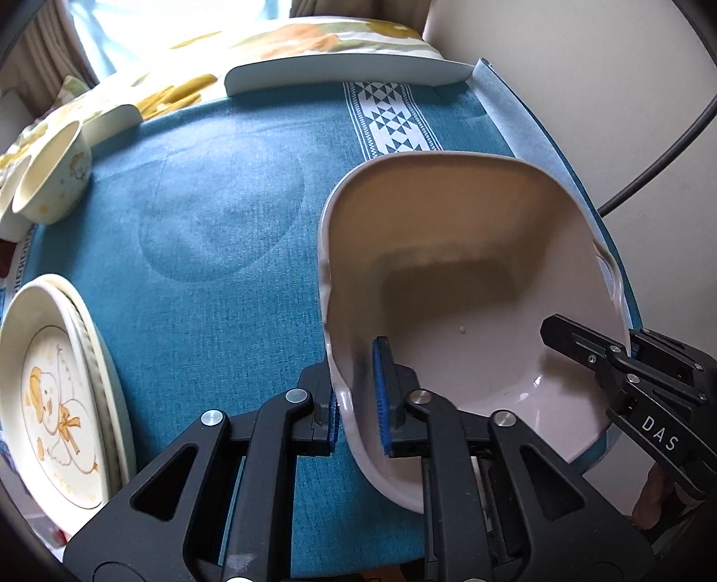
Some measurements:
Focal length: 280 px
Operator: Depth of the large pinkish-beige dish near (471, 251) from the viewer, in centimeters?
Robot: around 16.4 centimeters
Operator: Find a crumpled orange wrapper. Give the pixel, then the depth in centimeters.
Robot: not in frame
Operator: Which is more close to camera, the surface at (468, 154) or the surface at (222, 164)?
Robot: the surface at (468, 154)
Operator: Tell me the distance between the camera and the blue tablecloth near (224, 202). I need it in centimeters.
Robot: around 16.8 centimeters
